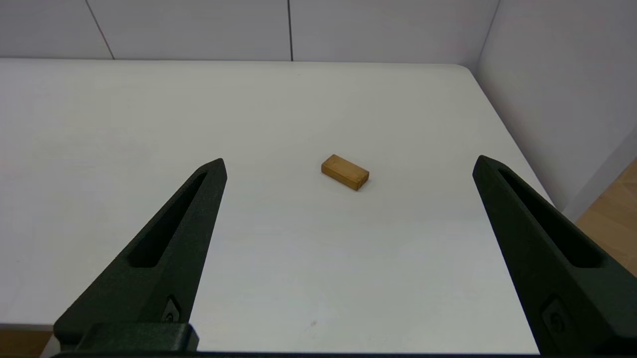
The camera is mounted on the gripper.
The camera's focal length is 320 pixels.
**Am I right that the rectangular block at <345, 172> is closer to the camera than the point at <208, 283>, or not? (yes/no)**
no

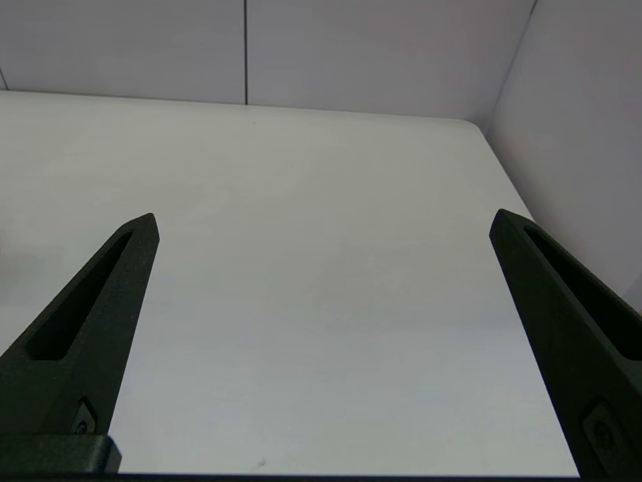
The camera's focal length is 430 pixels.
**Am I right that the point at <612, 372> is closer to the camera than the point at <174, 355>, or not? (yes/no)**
yes

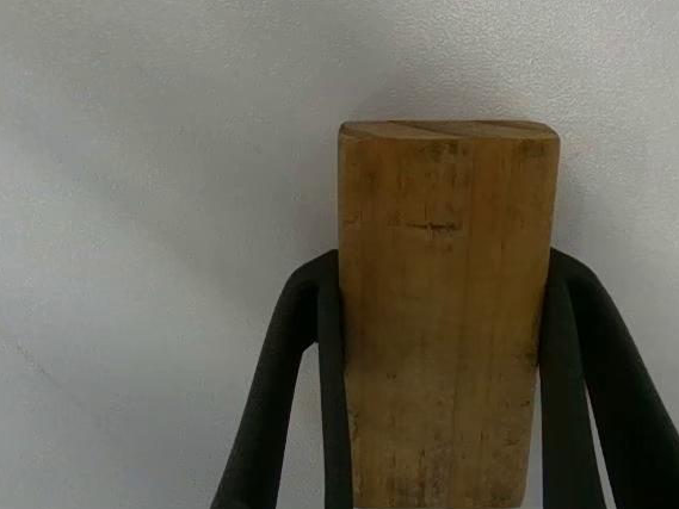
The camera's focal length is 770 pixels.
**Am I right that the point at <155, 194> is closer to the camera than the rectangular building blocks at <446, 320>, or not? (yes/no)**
no

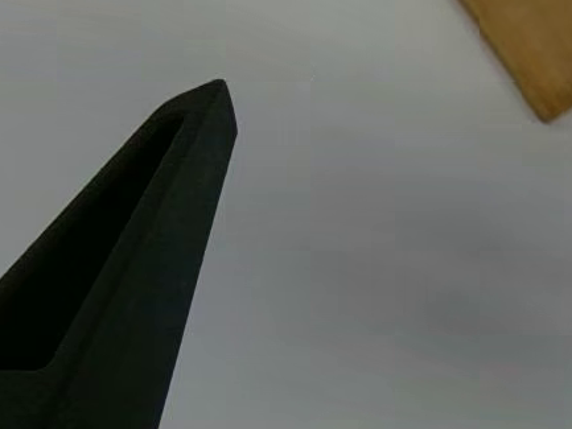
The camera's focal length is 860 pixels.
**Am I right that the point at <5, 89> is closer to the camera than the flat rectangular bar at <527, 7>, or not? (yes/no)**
no

